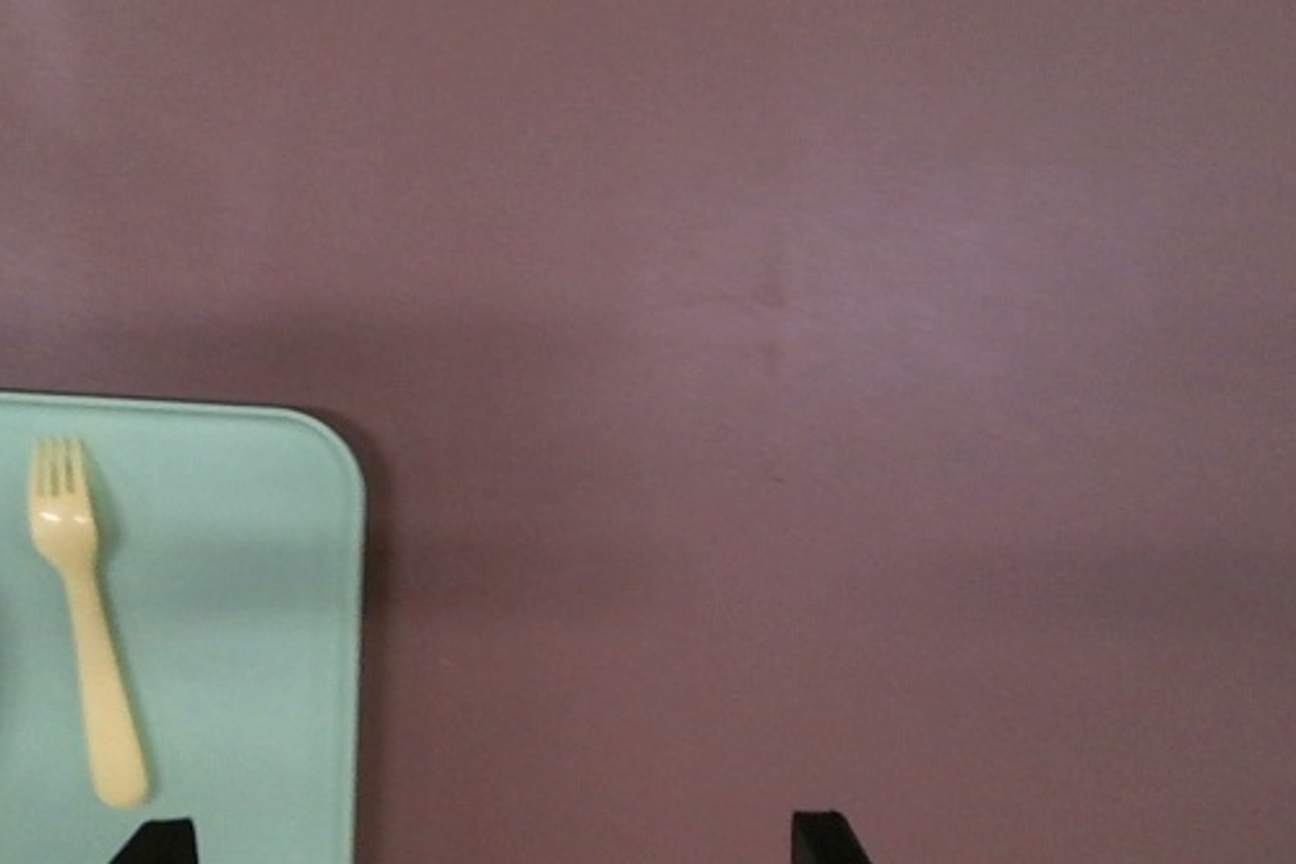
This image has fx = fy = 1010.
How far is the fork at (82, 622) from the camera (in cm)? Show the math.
Real size ≈ 15.6 cm
Opposite edges: (47, 441), (118, 804)
Apparent size = √((118 - 47)² + (804 - 441)²) = 370 px
Depth = focal length · real size / apparent size = 1010 · 15.6 / 370 = 42.6 cm
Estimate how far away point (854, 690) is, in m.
0.418
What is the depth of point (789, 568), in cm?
41.2
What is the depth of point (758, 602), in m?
0.414
